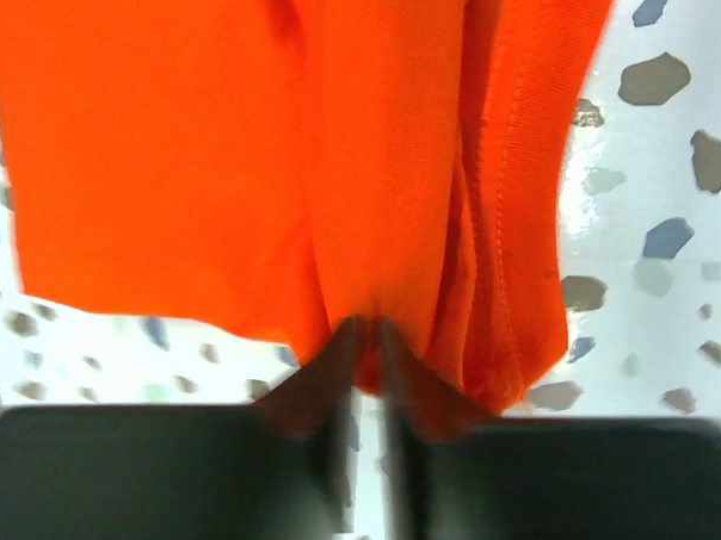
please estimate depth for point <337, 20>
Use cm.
I'd estimate 13.6 cm.
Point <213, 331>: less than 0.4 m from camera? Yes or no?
Yes.
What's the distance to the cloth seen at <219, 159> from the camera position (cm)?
The cloth seen at <219, 159> sits about 17.7 cm away.
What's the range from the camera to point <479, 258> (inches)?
It's about 6.1 in away.
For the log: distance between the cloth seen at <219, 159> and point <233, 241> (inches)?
Roughly 1.2 in in a straight line.
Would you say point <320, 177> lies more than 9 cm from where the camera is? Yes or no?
Yes.
